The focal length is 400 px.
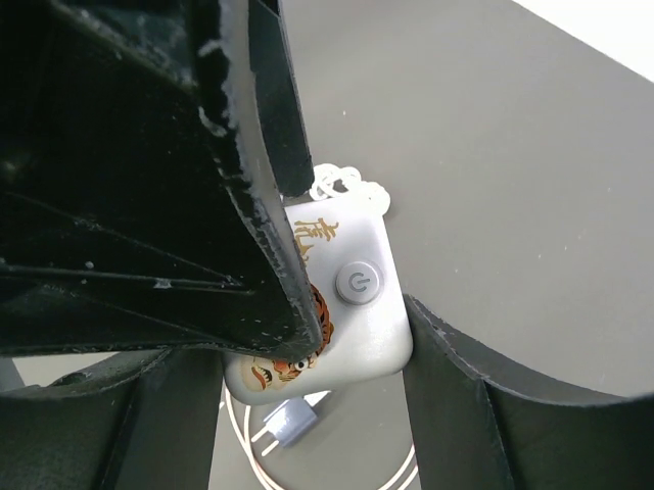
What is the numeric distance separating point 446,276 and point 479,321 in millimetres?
49

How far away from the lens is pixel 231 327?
8.7 centimetres

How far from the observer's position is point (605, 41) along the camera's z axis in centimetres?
47.8

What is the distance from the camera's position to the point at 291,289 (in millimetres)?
81

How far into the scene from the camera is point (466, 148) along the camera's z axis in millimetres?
426

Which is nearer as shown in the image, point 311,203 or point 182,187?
point 182,187

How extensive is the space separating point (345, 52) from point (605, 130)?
1.011 feet

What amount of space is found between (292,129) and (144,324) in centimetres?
8.5

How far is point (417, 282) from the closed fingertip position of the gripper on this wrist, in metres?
0.23

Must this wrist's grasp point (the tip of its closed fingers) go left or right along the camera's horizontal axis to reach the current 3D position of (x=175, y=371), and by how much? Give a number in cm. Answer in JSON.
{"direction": "left", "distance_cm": 2.9}

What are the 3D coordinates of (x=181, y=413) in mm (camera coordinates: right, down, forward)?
(-33, 37, 90)

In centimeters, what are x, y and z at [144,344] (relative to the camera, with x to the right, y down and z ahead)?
(-3.7, 1.9, 8.0)

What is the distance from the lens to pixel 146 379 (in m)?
0.07

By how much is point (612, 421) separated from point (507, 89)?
49.5 centimetres

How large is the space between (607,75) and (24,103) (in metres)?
0.59

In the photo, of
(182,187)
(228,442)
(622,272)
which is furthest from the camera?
(622,272)

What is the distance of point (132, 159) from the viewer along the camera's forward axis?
0.168 feet

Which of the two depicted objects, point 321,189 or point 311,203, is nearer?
point 311,203

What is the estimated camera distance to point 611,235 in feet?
1.24

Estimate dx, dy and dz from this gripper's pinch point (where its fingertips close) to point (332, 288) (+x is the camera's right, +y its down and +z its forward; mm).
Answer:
(5, -8, -32)

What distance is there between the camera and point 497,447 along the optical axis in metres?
0.07

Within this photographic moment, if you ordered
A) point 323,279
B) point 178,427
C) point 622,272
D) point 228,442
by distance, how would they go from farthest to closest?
point 622,272
point 228,442
point 323,279
point 178,427

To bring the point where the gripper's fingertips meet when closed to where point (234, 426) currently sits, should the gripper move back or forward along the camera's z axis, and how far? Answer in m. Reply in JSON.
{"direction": "forward", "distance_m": 0.168}

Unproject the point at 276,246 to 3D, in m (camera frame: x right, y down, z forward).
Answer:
(-0.009, 0.000, 0.069)

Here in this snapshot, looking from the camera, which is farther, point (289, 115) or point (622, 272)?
point (622, 272)

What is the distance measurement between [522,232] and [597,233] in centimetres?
7.1

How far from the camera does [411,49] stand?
19.33 inches
